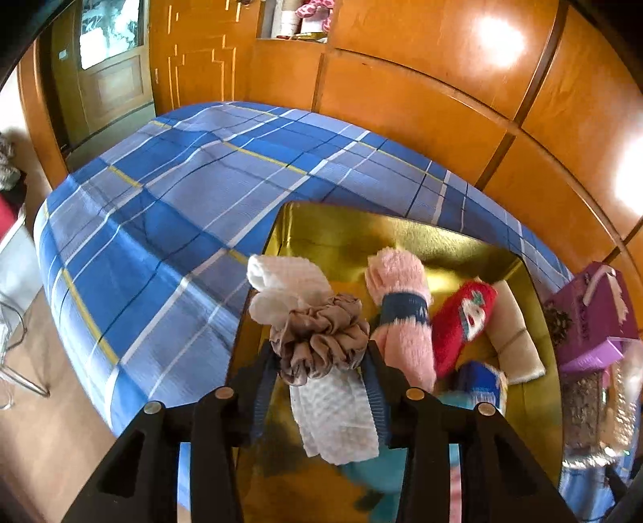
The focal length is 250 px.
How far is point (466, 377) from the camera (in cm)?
16.4
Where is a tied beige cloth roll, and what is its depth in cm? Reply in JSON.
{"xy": [324, 336], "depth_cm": 10.2}
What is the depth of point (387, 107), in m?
0.38
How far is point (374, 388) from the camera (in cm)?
8.7
